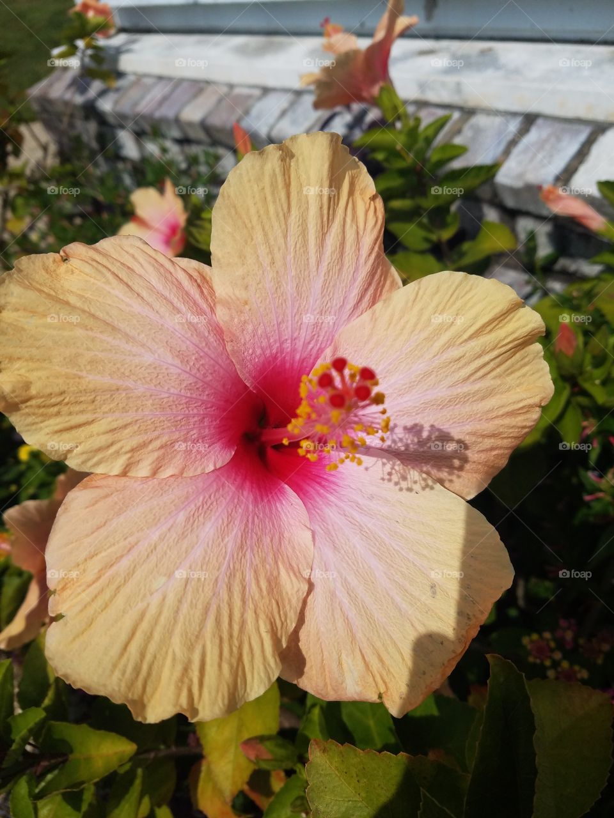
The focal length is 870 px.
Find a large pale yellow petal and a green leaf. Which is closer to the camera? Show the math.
Large pale yellow petal: pixel (295, 260), depth ≈ 22.5 cm
Green leaf: pixel (233, 737), depth ≈ 26.5 cm
Comparison: 22.5 < 26.5
Closer to the camera: large pale yellow petal
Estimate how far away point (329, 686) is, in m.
0.22
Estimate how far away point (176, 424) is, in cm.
22.0
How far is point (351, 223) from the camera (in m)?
0.23
